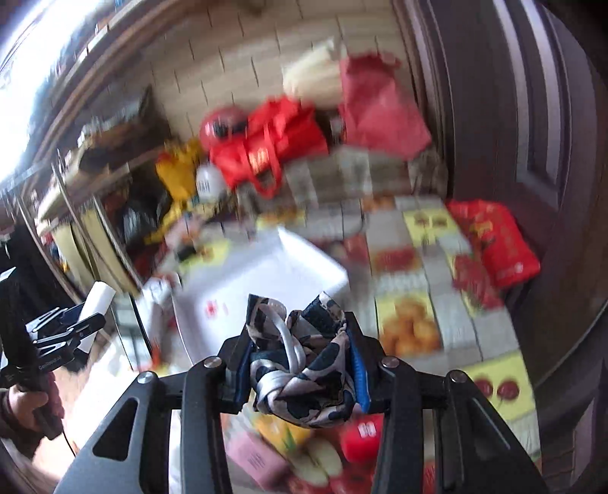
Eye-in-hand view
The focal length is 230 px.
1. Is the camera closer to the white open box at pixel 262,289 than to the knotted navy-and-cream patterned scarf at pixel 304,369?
No
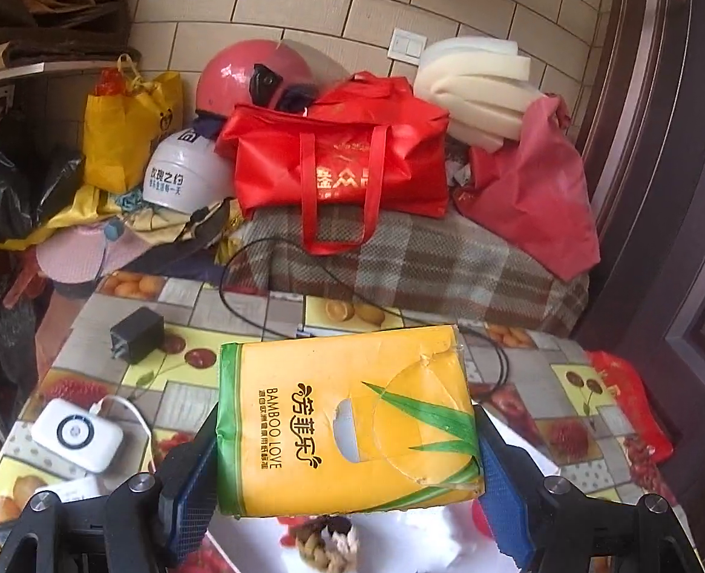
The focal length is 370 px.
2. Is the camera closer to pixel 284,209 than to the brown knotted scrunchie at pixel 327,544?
No
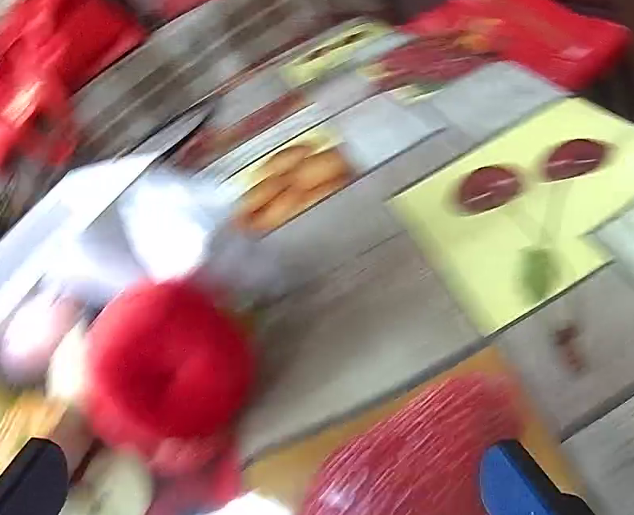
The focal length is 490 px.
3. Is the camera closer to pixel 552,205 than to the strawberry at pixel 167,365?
No
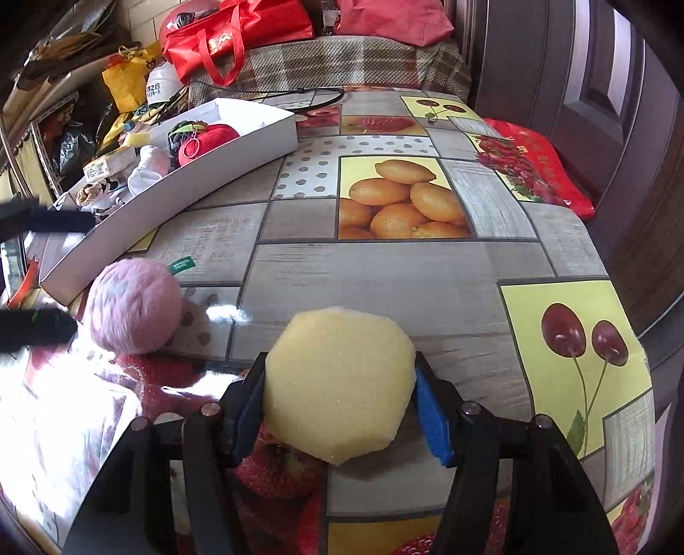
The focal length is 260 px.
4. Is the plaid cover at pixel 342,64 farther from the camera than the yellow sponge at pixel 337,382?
Yes
